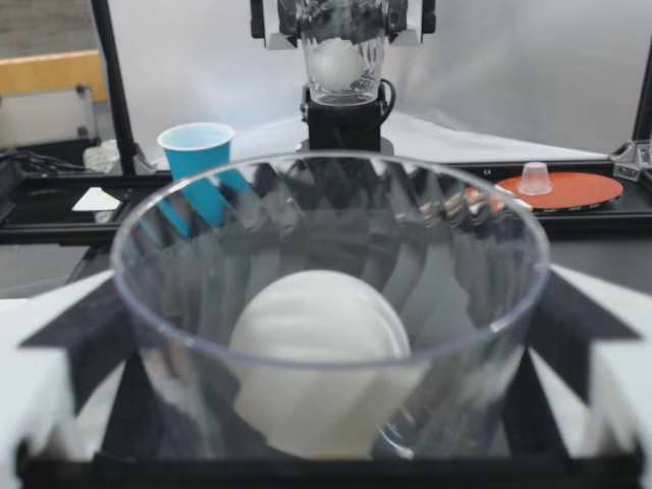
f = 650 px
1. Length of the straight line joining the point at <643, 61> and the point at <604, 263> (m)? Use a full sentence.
The point at <604, 263> lies at a distance from the point at <643, 61> of about 0.384 meters.
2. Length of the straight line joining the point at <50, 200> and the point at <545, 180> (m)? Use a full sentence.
The point at <545, 180> lies at a distance from the point at <50, 200> of about 0.682 meters.
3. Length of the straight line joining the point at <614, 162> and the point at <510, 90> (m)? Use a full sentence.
The point at <510, 90> lies at a distance from the point at <614, 162> of about 0.212 meters.
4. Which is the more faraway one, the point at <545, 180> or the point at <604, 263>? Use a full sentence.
Looking at the point at <545, 180> and the point at <604, 263>, the one further back is the point at <545, 180>.
